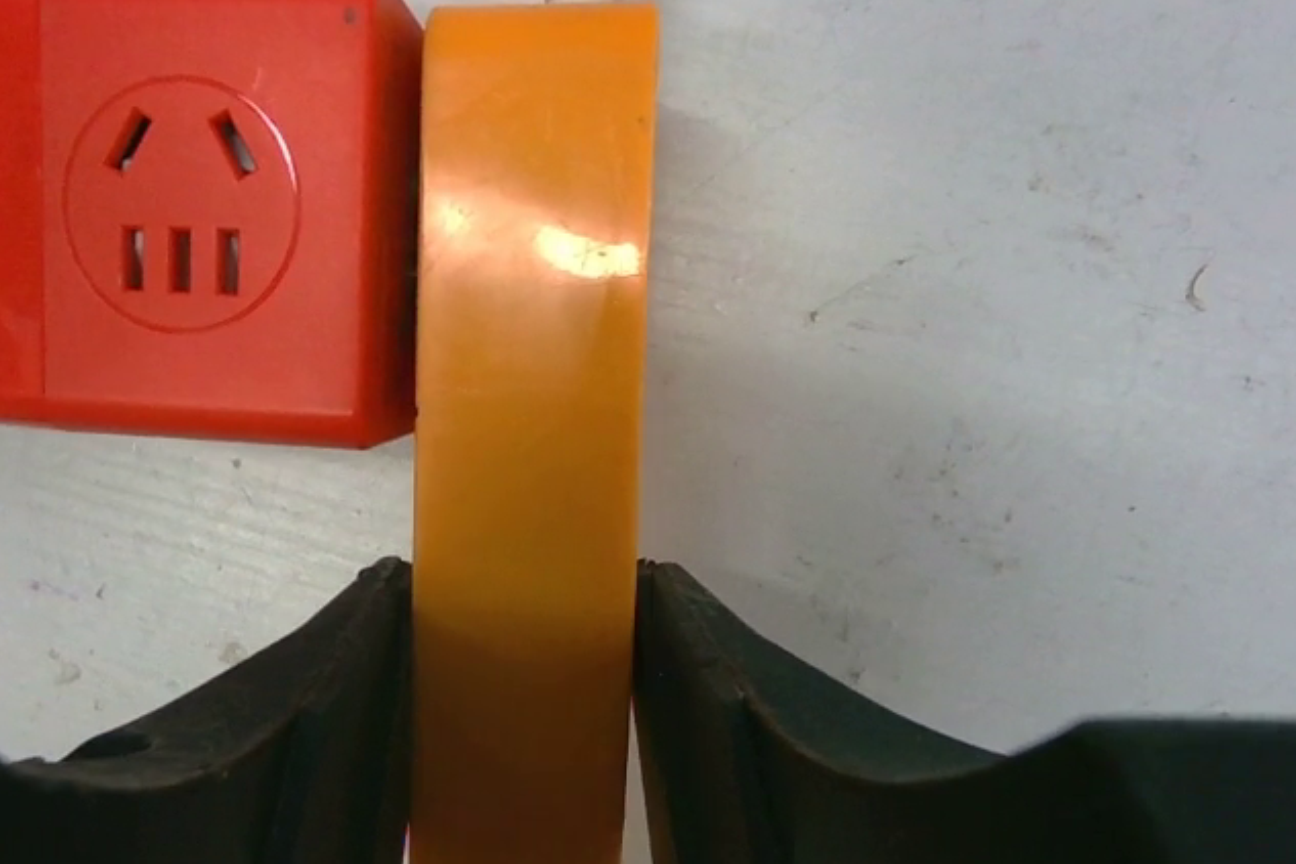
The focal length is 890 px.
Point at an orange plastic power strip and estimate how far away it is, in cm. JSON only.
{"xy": [539, 72], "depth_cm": 11.0}
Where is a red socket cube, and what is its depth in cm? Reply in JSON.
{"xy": [177, 113], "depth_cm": 10.9}
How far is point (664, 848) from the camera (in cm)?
10.5
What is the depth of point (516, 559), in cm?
12.0
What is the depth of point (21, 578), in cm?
18.3
